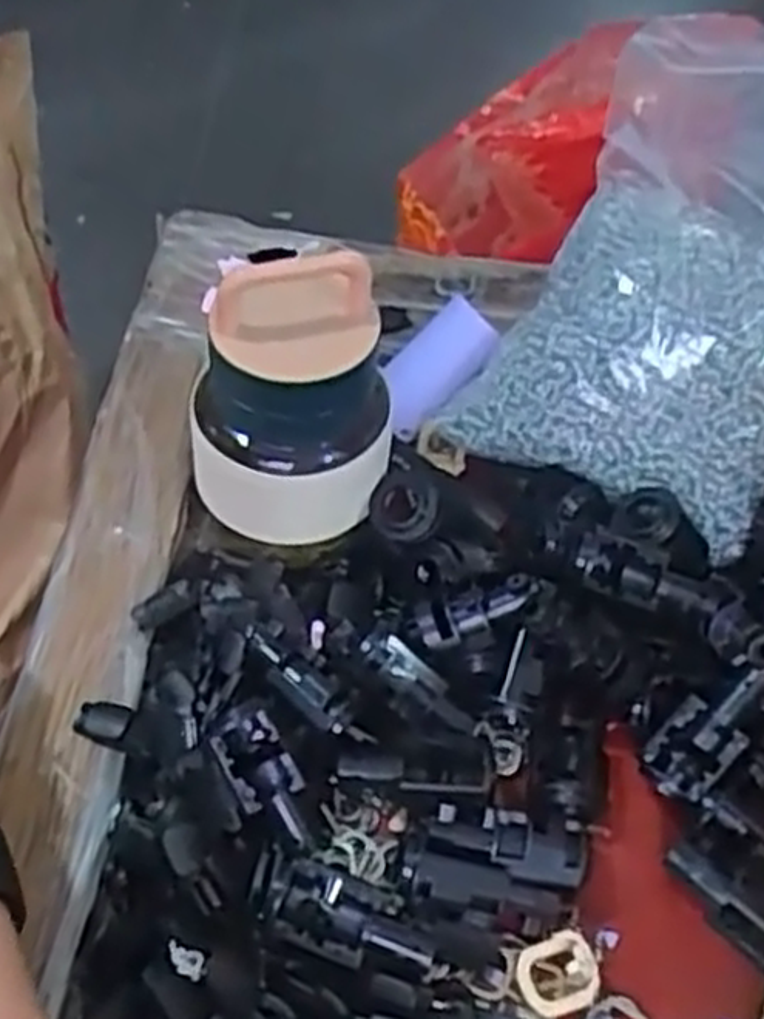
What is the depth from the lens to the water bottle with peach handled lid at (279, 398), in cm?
41.2
